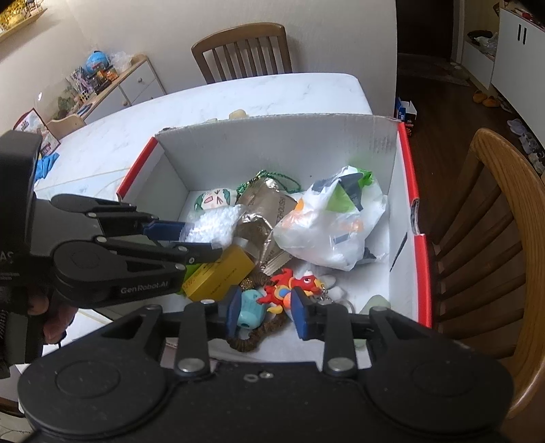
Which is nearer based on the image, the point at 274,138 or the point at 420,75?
the point at 274,138

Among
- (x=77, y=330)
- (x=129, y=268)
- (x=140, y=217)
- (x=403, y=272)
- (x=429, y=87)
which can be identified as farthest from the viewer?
(x=429, y=87)

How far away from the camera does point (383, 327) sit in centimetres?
7.4

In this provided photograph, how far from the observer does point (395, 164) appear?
224 millimetres

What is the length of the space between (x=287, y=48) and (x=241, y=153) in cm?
95.6

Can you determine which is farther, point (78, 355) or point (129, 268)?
point (129, 268)

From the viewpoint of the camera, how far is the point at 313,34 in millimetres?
890

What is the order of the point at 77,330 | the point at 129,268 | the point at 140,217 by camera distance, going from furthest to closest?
the point at 77,330, the point at 140,217, the point at 129,268

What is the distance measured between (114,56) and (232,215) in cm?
142.4

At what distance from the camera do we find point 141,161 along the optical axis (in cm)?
25.6

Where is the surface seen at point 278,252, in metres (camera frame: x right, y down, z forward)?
(0.011, 0.019, 0.243)

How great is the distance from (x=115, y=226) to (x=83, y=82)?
1.40 metres

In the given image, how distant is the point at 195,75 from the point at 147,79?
0.27 meters

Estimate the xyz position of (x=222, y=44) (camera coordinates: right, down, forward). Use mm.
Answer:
(-208, -864, 921)

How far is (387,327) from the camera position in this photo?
0.07m

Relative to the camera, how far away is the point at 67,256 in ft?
0.36

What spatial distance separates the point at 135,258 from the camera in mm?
143

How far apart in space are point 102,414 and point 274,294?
179 mm

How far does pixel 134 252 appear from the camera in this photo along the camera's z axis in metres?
0.15

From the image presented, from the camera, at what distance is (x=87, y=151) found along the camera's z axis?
1.894 ft

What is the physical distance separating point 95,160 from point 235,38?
83.9 centimetres

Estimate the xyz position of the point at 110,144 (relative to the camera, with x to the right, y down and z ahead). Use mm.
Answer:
(-413, -231, 545)
